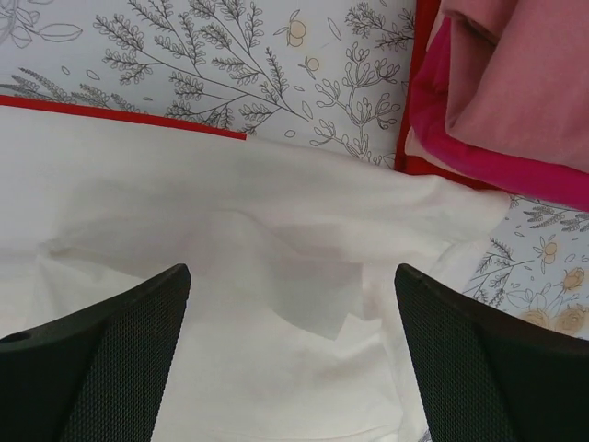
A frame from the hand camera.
If the gripper moves 5 cm in the direction it points, is it still short of the white cloth at 293,237, or not? Return a boolean. true
aim check on the white cloth at 293,237, tolerance 3 cm
Return a boolean. false
